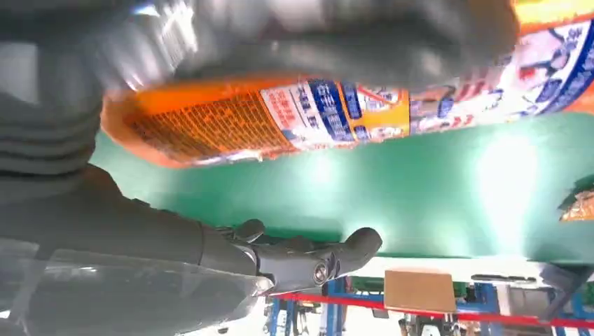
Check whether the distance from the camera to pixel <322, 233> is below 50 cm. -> no
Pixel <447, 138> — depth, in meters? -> 0.244 m
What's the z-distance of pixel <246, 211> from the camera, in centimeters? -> 50.7 cm
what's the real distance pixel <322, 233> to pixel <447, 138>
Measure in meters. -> 0.400 m
